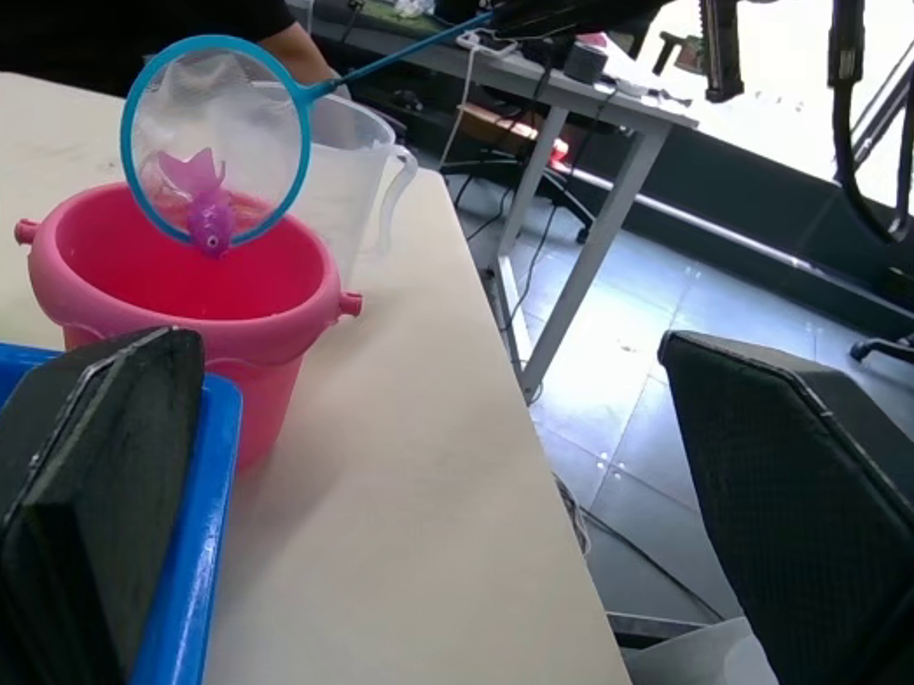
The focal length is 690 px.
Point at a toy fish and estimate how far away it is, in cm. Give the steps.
Position in the image: (196, 177)
Edge pixels: (189, 159), (228, 247)
Apparent size = √((228 - 189)² + (247 - 159)²) = 96 px
Actual size ≈ 3.4 cm
Distance from the camera = focal length · actual size / apparent size = 690 · 3.4 / 96 = 24.4 cm
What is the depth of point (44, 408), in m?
0.066
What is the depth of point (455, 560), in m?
0.300
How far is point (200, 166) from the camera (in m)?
0.248
